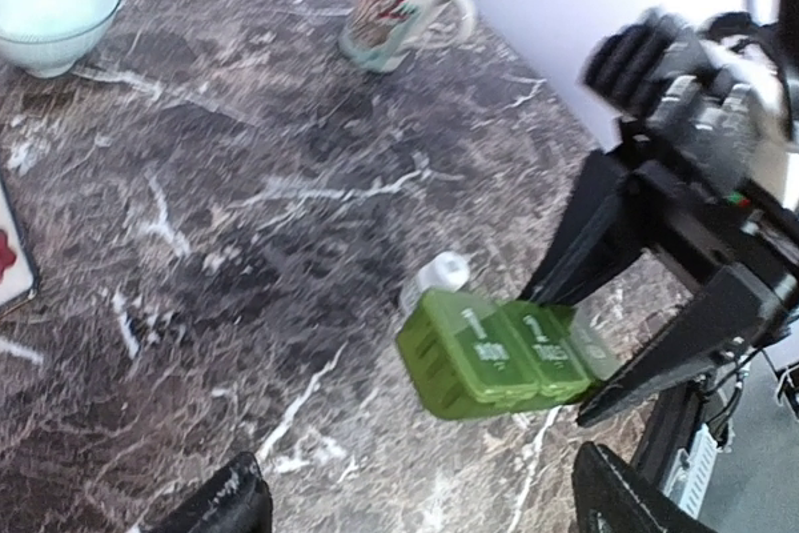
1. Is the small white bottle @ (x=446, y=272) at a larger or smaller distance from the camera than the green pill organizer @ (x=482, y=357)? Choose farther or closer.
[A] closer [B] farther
[B]
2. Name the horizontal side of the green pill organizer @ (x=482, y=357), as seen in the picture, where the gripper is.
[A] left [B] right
[A]
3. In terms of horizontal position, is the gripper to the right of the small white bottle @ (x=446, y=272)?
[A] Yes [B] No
[B]
